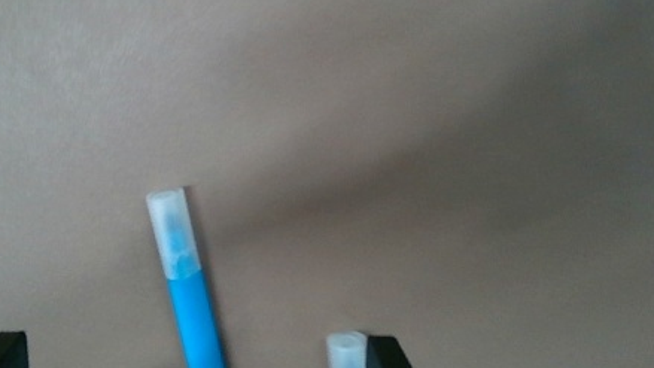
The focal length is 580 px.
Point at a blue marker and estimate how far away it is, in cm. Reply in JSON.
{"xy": [197, 353], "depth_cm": 24.1}
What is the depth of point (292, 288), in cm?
24.4
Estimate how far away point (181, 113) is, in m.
0.233
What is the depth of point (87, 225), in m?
0.246
